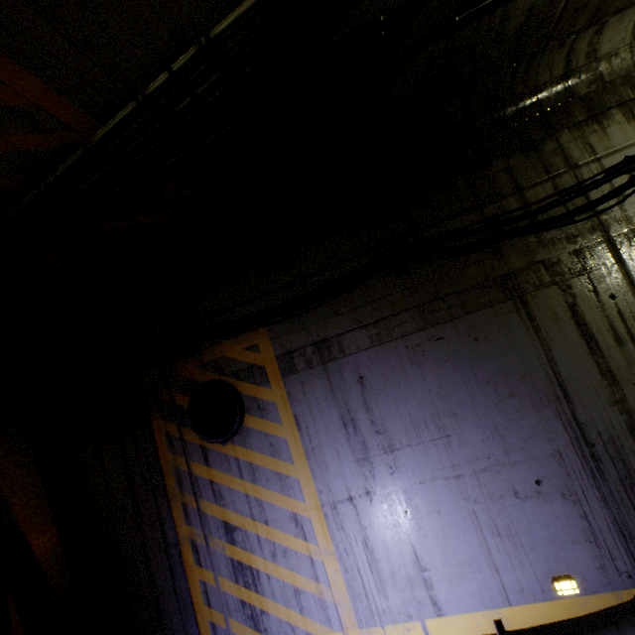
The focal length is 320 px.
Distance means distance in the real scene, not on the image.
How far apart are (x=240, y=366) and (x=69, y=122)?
2947 millimetres

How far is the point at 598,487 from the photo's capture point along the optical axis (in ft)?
10.3

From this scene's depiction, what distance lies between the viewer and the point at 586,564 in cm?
312

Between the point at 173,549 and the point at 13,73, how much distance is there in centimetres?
518

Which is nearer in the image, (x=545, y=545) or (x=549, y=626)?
(x=549, y=626)

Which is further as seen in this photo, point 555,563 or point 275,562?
point 275,562

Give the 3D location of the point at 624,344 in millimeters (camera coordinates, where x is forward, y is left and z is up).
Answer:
(3197, -3092, -275)

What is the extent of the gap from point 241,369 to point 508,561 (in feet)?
11.9

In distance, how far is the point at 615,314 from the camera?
10.6 ft

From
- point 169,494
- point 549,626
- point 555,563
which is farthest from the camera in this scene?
point 169,494

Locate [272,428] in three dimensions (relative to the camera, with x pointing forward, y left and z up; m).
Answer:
(4.07, 0.58, -1.42)

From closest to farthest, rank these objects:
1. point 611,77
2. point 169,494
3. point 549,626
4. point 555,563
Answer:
point 549,626 < point 555,563 < point 611,77 < point 169,494

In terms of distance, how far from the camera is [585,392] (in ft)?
10.6

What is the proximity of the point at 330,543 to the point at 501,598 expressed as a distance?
182cm

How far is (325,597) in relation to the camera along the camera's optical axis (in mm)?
3717

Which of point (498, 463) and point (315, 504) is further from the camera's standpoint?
point (315, 504)

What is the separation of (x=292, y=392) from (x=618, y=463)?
3.45m

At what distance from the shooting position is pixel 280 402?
4066mm

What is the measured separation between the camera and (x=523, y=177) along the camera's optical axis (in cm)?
357

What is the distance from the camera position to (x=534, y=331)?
341 cm

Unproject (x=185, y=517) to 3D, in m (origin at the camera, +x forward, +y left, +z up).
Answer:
(4.27, 1.78, -2.69)

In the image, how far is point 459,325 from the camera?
142 inches

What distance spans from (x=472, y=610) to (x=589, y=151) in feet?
16.5
